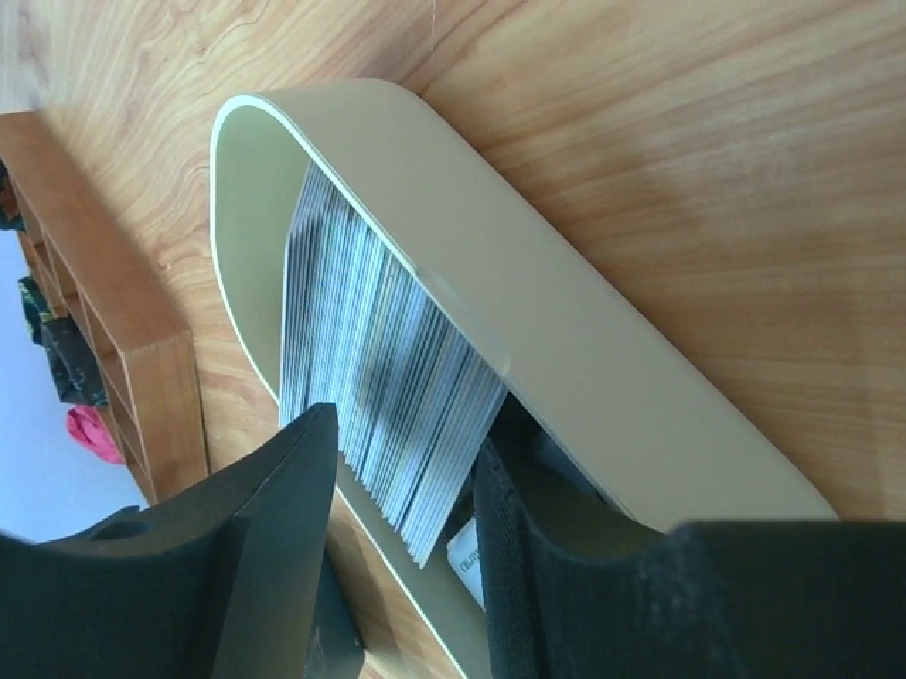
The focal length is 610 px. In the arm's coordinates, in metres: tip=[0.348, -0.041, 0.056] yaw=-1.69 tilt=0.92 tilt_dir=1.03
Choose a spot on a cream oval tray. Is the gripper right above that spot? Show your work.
Cream oval tray: at (643, 423)
Where the gripper would land: (399, 416)
Offset right in the picture: about 0.054 m
Offset up in the picture: about 0.026 m
Picture right, in the arm's axes = (cos(yaw), sin(yaw)) = (cos(-1.69), sin(-1.69)) = (-0.119, -0.993)
Picture up, in the arm's axes = (-sin(yaw), cos(yaw)) = (0.993, -0.119)
Move = offset right * picture right + offset up * picture up = 0.054 * (-0.119, -0.993) + 0.026 * (0.993, -0.119) = (0.019, -0.057) m
New position = tip + move = (0.348, -0.041) + (0.019, -0.057) = (0.367, -0.098) m
Distance to move = sqrt(0.019^2 + (-0.057)^2) = 0.060 m
Lined up (within 0.02 m)? 0.060 >= 0.02, so no
